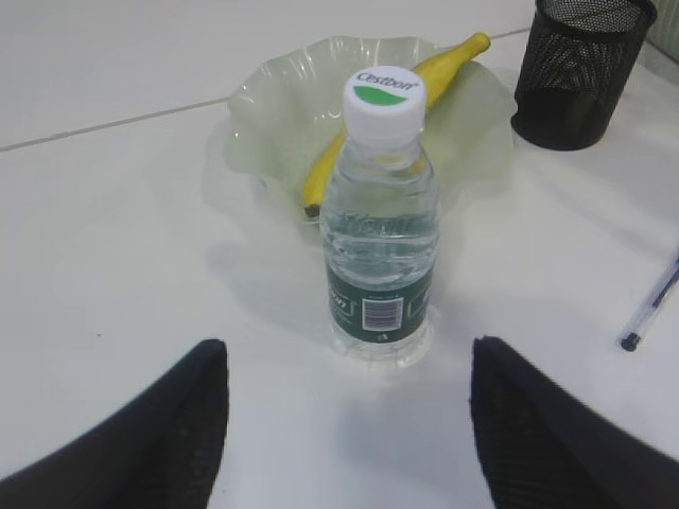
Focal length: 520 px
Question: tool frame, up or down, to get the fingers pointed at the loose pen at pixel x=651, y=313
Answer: down

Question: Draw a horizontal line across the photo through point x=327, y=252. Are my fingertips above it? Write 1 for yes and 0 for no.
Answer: 0

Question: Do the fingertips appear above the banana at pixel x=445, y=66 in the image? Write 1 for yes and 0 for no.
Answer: 0

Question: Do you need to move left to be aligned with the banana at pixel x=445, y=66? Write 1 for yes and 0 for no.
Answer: 0

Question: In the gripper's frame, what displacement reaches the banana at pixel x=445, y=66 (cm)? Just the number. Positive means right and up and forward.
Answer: 7.8, 5.0, 33.1

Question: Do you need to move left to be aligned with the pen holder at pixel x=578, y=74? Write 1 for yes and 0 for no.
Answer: 0

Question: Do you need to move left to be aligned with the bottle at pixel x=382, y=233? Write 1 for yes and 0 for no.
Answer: 0

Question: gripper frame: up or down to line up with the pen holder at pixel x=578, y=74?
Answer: up

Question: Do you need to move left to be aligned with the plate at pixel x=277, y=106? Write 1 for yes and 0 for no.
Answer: 1

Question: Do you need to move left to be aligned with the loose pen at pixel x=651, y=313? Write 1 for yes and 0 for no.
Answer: 0

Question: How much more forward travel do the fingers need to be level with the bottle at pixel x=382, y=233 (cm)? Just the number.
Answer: 11.6

